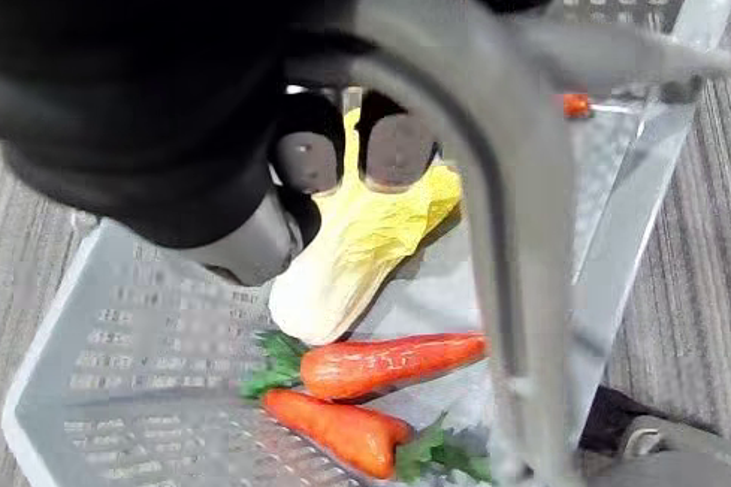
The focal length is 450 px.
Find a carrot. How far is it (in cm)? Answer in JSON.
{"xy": [362, 436], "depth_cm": 30.8}
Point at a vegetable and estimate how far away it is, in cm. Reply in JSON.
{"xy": [346, 369], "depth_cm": 33.1}
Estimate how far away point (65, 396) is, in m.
0.288
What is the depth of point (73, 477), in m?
0.238
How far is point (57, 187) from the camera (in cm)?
6.9
